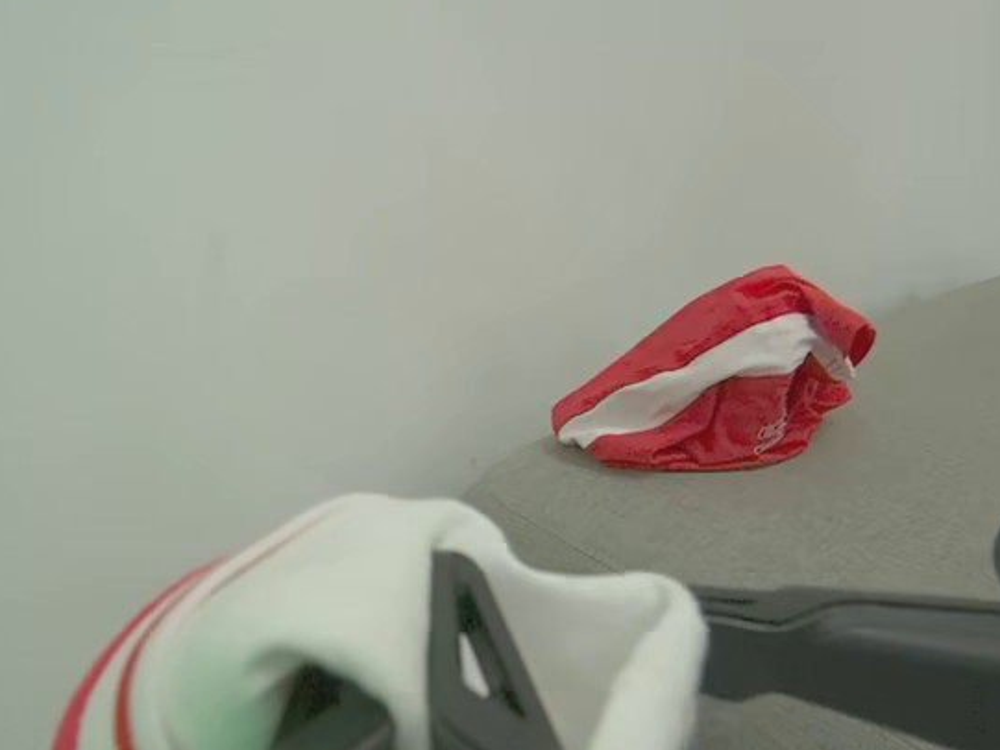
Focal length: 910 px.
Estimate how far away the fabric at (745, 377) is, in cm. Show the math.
Real size: about 16.2 cm
Edge pixels: (626, 467), (842, 304)
Apparent size = sqrt((842 - 626)^2 + (467 - 304)^2) = 271 px
Distance from the camera = focal length * real size / apparent size = 910 * 16.2 / 271 = 54.4 cm
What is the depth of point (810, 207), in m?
0.995
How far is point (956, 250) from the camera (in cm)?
122.7
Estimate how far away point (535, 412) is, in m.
0.868
